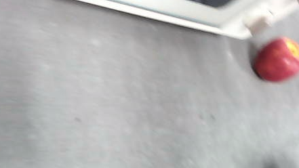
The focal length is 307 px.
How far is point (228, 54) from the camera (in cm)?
52.0
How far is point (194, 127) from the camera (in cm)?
43.2
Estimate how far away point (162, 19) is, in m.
0.413
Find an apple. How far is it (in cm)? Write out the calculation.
Position in the image: (279, 58)
Opposite edges: (266, 43), (292, 77)
Apparent size = sqrt((292 - 266)**2 + (77 - 43)**2) = 43 px
True size ~ 7.1 cm
Depth = focal length * true size / apparent size = 307 * 7.1 / 43 = 50.7 cm
